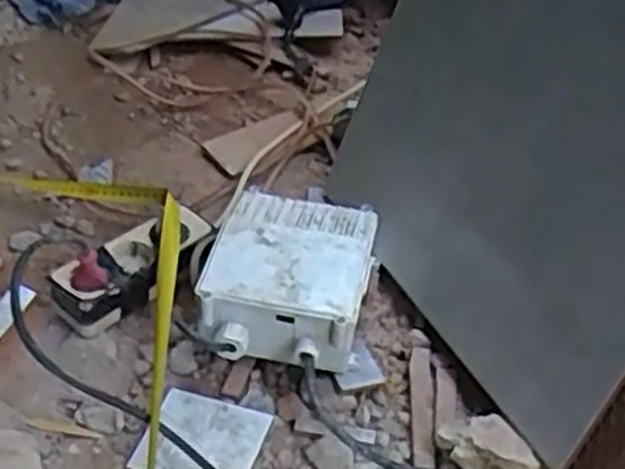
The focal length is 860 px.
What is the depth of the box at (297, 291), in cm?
75.1
